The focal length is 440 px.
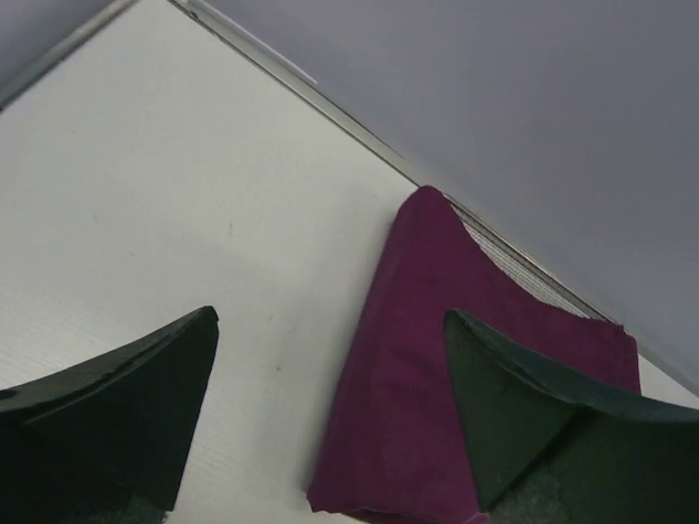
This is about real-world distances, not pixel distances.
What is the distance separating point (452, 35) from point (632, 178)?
0.835 feet

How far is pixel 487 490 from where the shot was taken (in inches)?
4.16

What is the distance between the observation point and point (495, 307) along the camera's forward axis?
1.557 feet

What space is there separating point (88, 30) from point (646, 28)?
488 millimetres

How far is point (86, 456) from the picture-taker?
0.076m

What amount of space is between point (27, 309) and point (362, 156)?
0.358 metres

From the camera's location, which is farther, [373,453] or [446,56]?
[446,56]

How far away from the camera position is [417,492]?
0.317 m

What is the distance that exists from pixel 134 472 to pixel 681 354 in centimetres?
84.8

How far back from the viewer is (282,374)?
0.369 metres

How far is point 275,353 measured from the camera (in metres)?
0.373

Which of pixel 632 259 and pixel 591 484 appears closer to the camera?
pixel 591 484

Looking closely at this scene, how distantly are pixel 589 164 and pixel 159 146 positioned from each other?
1.471 feet

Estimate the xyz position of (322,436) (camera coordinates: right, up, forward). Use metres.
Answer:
(-0.023, -0.149, 0.368)

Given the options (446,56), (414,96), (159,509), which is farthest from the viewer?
(414,96)

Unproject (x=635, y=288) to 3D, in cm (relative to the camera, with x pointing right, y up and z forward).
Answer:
(40.8, -3.8, 61.6)

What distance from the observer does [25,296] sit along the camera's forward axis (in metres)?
0.296

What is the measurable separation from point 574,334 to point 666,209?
0.178m

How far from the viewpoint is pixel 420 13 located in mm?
416

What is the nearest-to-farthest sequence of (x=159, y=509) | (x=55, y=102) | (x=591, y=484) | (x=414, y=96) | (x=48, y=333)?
(x=591, y=484) < (x=159, y=509) < (x=48, y=333) < (x=55, y=102) < (x=414, y=96)

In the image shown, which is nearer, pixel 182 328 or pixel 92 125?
pixel 182 328

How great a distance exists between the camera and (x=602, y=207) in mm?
523

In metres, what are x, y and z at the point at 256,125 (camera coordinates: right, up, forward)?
(-0.096, 0.141, 0.449)
